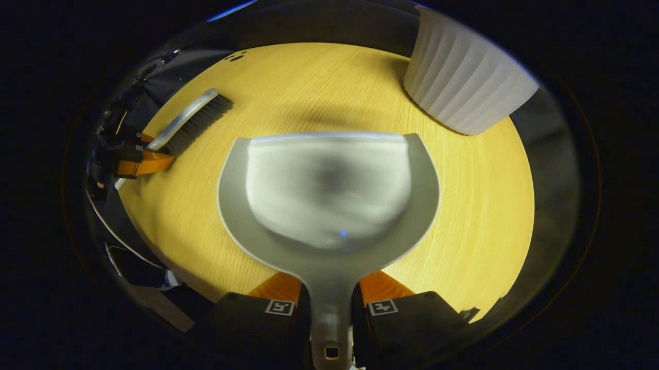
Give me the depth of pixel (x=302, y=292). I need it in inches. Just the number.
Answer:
3.4
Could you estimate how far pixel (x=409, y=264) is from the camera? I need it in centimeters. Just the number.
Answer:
16.1
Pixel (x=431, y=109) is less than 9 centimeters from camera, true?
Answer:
No
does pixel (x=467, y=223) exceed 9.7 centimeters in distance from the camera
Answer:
Yes
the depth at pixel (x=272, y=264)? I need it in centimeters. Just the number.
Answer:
10.7
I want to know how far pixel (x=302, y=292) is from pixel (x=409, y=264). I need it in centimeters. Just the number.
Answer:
13.7
